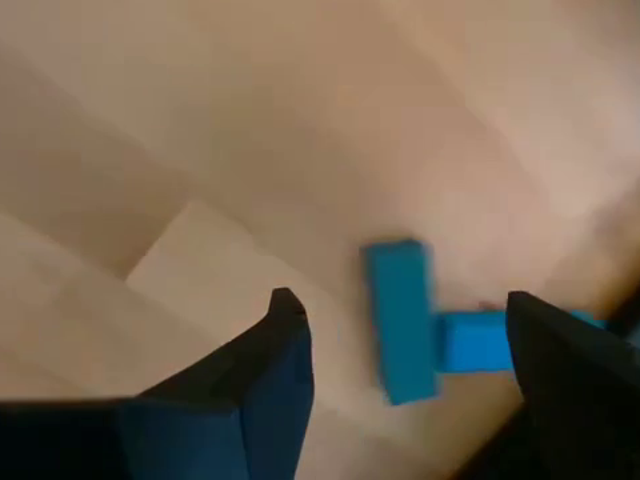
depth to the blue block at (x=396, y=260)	17.7cm
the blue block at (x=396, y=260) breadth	2.6cm
